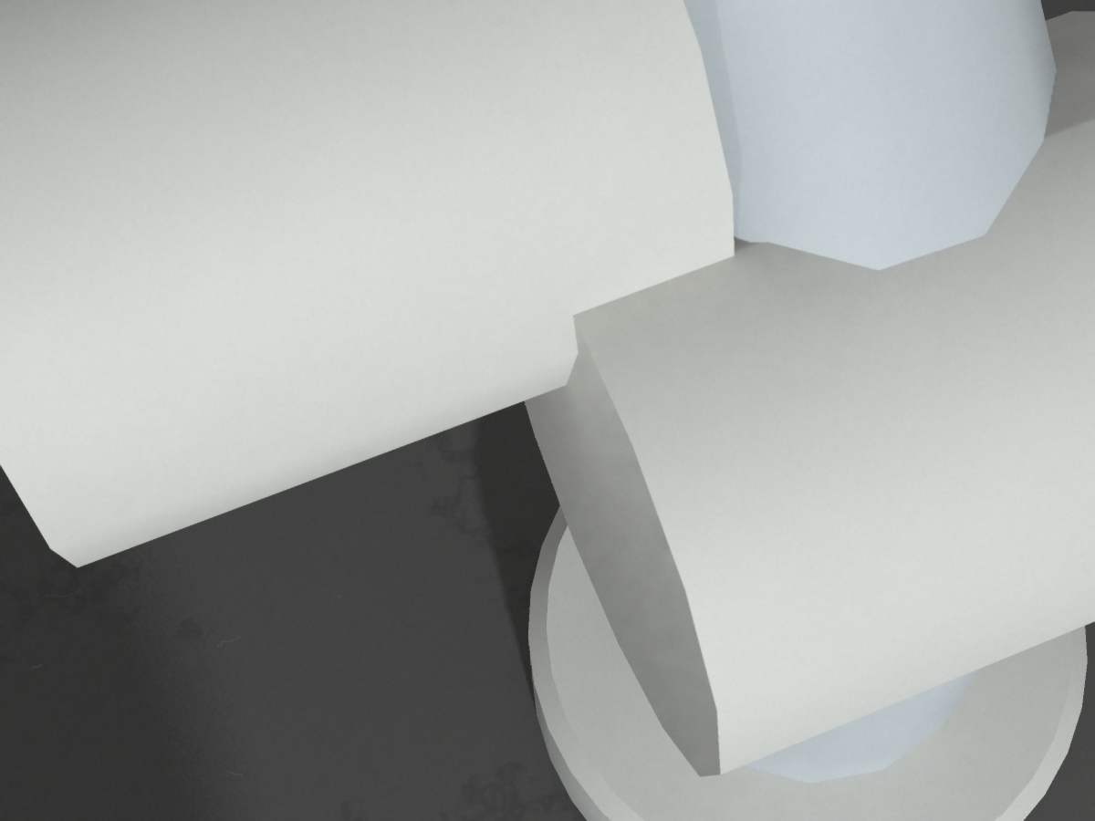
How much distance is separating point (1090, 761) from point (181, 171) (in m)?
0.282

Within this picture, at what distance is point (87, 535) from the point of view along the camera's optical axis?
0.251 meters

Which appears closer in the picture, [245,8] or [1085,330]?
[245,8]

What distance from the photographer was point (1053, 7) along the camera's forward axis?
0.512 meters

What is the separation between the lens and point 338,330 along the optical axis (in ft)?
0.784

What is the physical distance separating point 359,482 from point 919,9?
0.789 feet

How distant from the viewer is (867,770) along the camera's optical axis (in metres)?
0.389

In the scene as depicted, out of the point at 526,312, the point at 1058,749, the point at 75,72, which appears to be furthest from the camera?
the point at 1058,749

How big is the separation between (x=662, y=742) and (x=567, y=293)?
0.556 feet

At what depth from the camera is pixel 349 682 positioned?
0.437 m

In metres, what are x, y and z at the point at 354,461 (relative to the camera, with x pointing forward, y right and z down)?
(0.273, -0.028, 0.007)

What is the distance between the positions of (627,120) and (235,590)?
0.783 feet

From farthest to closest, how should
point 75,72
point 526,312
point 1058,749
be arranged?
point 1058,749
point 526,312
point 75,72

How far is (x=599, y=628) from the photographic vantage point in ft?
1.329

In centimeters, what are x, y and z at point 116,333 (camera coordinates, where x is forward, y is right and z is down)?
(23.1, -5.3, -0.9)

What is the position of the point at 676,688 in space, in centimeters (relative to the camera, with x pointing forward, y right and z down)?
(28.4, 1.9, 4.2)

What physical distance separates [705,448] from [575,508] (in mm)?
74

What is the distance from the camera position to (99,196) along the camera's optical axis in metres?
0.226

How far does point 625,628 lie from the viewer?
1.027 feet

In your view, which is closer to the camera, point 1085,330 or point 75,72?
point 75,72

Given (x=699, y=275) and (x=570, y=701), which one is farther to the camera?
(x=570, y=701)

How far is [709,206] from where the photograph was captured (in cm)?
24.7

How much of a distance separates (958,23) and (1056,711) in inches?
7.54
